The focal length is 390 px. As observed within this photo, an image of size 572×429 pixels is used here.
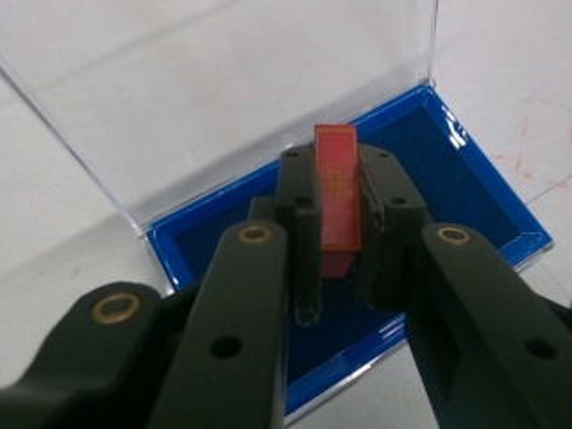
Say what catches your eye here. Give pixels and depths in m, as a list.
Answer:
- case [481,192]: 0.150 m

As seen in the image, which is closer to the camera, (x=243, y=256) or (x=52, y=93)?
(x=243, y=256)

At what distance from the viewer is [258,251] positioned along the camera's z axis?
0.247ft

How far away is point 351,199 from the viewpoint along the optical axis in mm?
106

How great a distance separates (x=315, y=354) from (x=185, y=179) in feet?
0.300

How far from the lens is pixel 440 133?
6.24 inches

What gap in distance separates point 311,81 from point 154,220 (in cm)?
9.8

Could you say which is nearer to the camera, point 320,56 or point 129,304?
point 129,304

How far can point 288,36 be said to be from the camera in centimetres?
19.4

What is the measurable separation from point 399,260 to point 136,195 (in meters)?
0.123

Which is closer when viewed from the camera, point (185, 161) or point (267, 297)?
point (267, 297)

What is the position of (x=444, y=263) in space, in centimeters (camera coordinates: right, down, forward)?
(2.9, 0.9, 7.0)

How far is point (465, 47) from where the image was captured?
19.0 cm

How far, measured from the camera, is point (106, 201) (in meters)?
0.169

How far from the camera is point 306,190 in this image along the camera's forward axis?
0.305 ft

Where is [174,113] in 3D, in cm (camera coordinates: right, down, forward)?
(-5.1, -4.7, 18.1)

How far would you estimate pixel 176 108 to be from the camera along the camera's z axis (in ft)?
0.598
